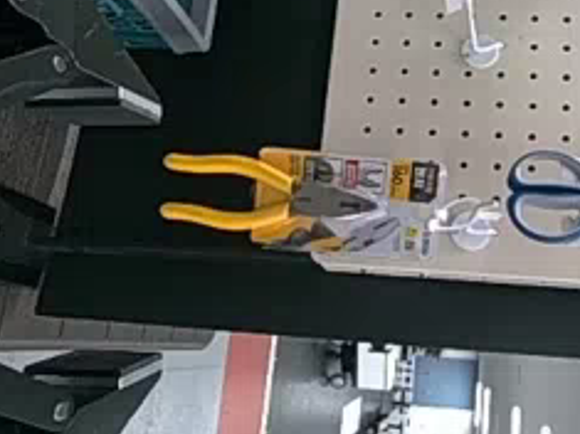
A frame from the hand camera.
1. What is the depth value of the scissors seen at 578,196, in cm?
Looks like 34 centimeters.
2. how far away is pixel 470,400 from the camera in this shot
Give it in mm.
Close to 4200 millimeters.
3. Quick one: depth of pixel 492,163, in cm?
Roughly 44 centimeters.
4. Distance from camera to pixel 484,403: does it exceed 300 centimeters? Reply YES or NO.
YES
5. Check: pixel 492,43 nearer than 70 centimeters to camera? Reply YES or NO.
YES
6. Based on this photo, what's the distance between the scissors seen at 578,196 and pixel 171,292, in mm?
That's roughly 365 millimeters.
